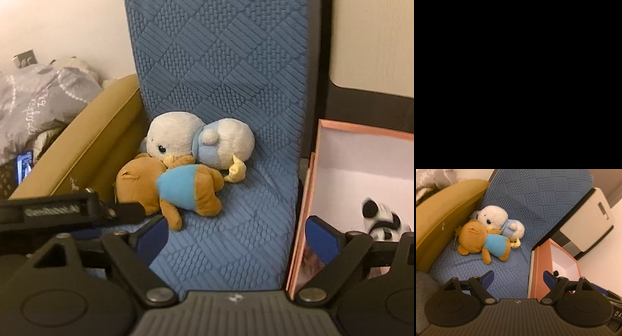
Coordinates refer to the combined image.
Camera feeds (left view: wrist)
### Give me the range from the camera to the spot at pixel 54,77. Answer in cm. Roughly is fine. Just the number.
72

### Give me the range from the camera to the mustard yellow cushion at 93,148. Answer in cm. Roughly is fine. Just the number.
48

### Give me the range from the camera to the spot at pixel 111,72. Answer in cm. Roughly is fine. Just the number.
98

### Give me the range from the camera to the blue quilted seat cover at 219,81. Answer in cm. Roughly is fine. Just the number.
47

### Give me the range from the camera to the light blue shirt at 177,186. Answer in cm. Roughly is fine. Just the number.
45

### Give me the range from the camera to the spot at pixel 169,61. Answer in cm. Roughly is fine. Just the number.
48

